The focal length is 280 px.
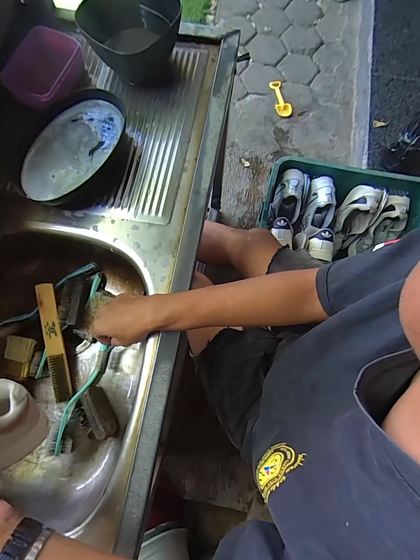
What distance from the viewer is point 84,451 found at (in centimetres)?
49.2

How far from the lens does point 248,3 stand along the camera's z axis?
1681 millimetres

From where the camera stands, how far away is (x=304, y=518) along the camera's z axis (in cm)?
20.2

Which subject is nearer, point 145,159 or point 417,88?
point 145,159

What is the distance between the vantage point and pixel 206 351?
52.3 centimetres

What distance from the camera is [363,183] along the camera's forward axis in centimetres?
97.7

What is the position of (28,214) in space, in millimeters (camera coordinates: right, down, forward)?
(-317, -111, 479)

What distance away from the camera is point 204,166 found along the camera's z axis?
509mm

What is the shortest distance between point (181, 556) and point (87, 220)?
39.51 inches

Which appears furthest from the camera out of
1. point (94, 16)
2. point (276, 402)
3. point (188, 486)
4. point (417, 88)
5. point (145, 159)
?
point (417, 88)

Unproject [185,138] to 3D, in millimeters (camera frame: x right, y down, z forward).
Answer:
(-46, -256, 529)

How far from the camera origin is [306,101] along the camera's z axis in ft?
4.979

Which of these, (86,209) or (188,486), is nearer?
(86,209)

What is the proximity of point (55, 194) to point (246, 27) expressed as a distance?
1.762 m

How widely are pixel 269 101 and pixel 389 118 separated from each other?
0.551m

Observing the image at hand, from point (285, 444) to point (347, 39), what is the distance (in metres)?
2.115

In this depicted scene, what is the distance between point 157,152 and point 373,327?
1.456 feet

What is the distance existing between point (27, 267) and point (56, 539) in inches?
17.48

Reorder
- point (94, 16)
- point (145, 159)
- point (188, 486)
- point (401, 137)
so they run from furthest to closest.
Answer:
point (401, 137)
point (188, 486)
point (94, 16)
point (145, 159)

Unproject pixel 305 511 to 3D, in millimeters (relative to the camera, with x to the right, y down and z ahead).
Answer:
(76, 185, 209)

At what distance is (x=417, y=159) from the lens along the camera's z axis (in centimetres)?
109.9

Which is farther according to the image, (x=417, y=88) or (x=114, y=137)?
(x=417, y=88)

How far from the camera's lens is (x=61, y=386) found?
50.2 cm
